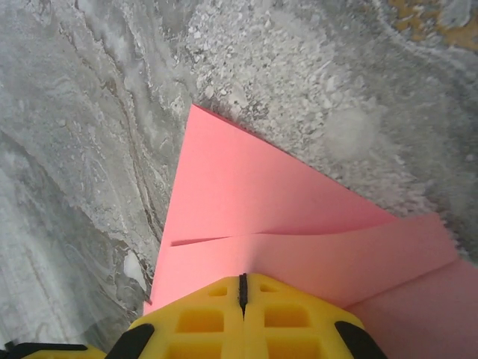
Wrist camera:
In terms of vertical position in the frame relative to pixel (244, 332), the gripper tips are further up.
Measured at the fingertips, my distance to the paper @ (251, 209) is 2.7 centimetres.
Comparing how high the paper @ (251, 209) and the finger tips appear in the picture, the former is higher.
